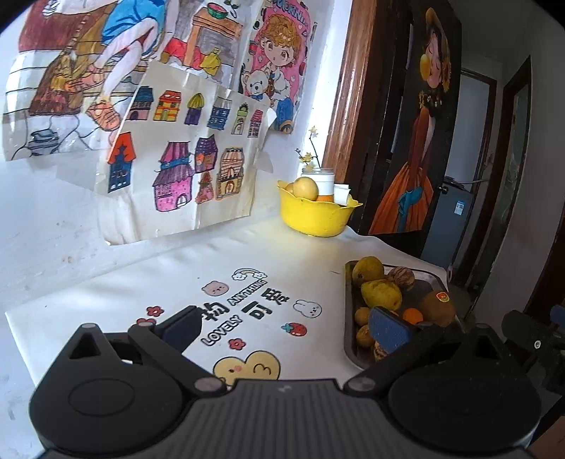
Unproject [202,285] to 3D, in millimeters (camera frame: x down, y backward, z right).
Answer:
(57, -357, -117)

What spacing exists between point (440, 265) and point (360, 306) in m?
1.831

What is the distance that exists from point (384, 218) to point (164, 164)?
939mm

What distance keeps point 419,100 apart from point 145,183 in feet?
3.687

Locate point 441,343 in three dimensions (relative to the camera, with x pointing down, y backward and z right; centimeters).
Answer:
(3.5, -7.7, 5.6)

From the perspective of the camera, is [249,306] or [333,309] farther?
[333,309]

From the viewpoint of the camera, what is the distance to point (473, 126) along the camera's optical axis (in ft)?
5.849

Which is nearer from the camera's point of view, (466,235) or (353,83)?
(353,83)

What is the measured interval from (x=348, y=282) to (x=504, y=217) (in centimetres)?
225.9

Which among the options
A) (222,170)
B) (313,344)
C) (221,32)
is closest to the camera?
(313,344)

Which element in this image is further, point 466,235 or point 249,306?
point 466,235

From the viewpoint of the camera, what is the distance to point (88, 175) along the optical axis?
0.252m

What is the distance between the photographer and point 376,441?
0.121 ft

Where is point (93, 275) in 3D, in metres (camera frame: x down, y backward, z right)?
(0.042, -0.295, -0.270)

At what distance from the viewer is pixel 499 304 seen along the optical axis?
1.064 m

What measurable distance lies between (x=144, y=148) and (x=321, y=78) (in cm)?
56.6

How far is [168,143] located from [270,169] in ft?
1.046

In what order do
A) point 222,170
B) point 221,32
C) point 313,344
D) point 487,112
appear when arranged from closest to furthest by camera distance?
point 313,344, point 221,32, point 222,170, point 487,112

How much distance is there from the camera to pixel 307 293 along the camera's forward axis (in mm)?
393

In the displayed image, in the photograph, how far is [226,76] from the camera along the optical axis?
38.2 cm

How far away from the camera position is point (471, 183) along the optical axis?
6.305 feet

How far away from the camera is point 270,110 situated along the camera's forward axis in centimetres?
50.6

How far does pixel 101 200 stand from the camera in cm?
28.0
